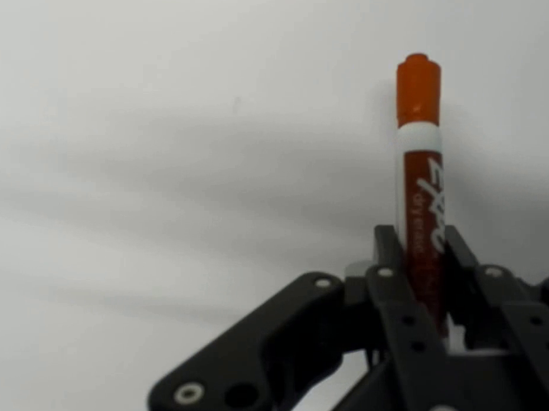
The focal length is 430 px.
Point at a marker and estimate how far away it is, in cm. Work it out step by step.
Location: (419, 72)
Edge pixels: (397, 194), (443, 194)
Size in the image = 443 - 397 = 46 px
Real size ~ 1.6 cm
Distance = focal length * real size / size in the image = 430 * 1.6 / 46 = 15.0 cm
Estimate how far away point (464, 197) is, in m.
0.24
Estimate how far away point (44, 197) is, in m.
0.21
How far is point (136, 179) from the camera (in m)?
0.21
